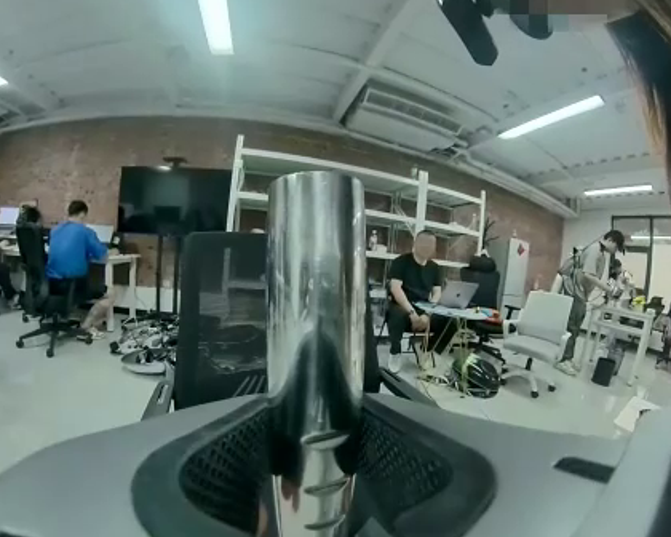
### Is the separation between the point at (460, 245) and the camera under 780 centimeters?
Yes

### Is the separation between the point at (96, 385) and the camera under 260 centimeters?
Yes

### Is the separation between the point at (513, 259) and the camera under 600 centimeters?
Yes

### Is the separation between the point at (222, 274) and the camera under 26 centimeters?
No

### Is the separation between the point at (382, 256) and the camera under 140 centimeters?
No

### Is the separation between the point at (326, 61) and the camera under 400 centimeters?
Yes

